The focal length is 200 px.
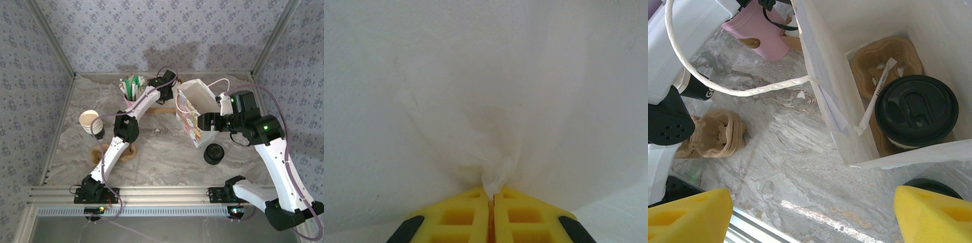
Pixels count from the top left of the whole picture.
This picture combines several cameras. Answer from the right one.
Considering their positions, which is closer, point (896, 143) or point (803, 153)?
point (896, 143)

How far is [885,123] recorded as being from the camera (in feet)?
0.778

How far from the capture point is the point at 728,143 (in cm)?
42.0

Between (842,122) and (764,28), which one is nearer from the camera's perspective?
(842,122)

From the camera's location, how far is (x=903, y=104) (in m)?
0.229

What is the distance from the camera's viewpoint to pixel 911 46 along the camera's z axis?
0.323 meters

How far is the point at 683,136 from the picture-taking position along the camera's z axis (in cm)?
32.3

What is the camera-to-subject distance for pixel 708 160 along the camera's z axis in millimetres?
534

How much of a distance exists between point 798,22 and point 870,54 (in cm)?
24.5

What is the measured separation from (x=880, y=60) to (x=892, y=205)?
25.9 centimetres

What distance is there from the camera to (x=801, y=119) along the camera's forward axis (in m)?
0.438

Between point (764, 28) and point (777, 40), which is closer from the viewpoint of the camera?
point (764, 28)

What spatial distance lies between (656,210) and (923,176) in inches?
13.89

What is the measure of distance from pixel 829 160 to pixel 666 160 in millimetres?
307

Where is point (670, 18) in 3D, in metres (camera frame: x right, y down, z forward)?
(-0.090, -0.066, 0.125)

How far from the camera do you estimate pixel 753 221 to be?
440 mm

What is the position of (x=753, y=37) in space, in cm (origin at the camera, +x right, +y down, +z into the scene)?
(-12.0, -17.6, 41.2)
